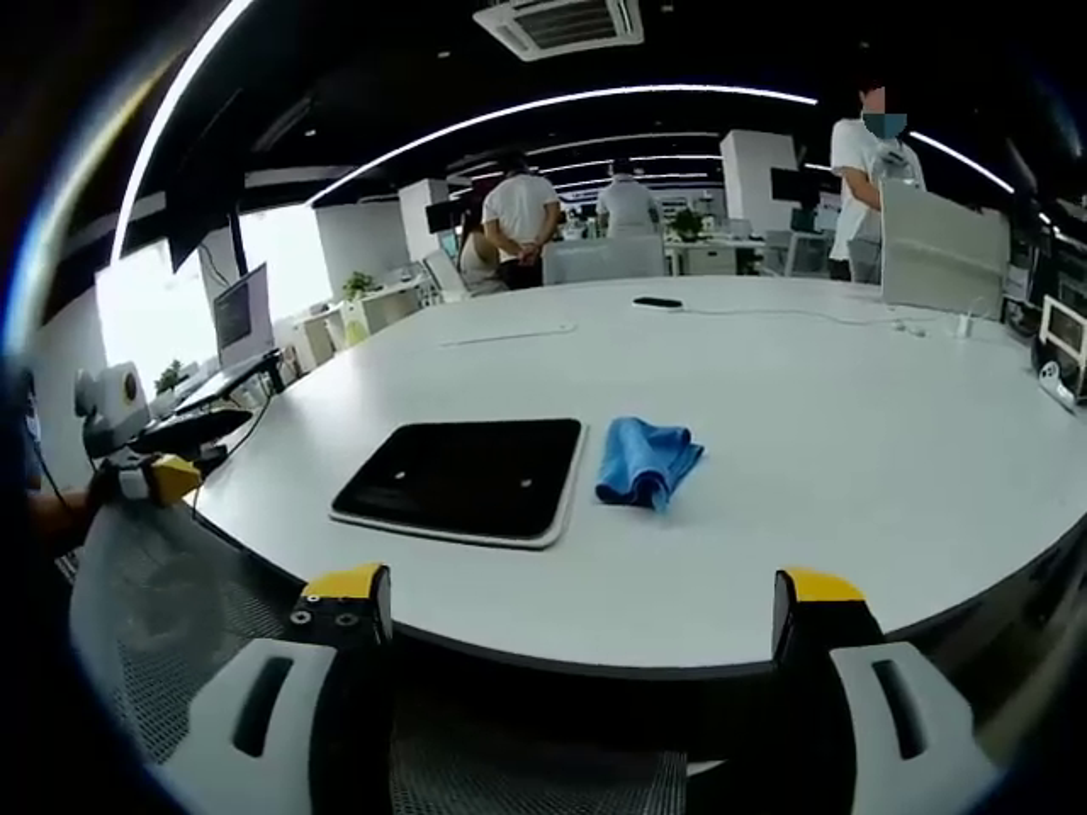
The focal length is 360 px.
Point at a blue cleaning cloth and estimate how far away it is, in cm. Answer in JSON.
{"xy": [647, 462], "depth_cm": 23.4}
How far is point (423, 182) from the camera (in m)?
5.546
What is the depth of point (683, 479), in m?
0.260
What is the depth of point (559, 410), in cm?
39.3
